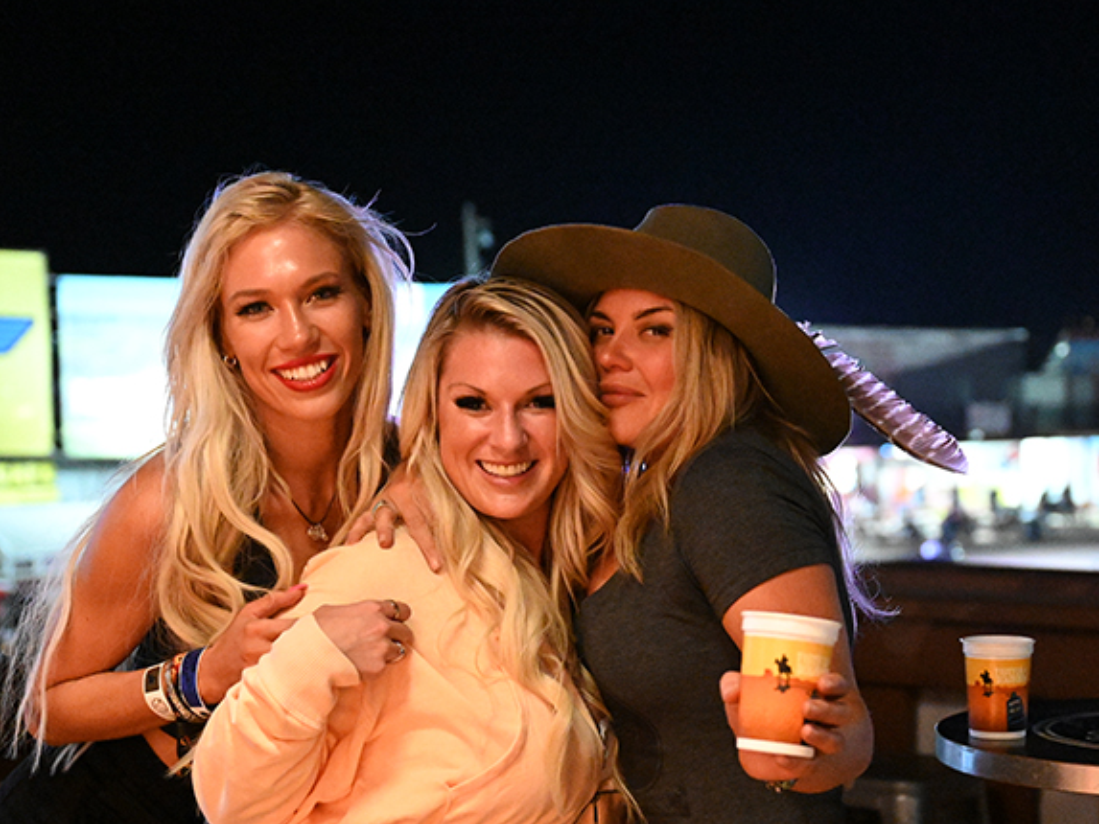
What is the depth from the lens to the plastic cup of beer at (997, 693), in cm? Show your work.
Edge pixels: (998, 634), (998, 740)
Real size across the line of sight ≈ 13.6 cm
Size in the image = 740 − 634 = 106 px
Focal length ≈ 1490 px
Distance from the camera = focal length × real size ÷ size in the image = 1490 × 13.6 ÷ 106 = 191.2 cm
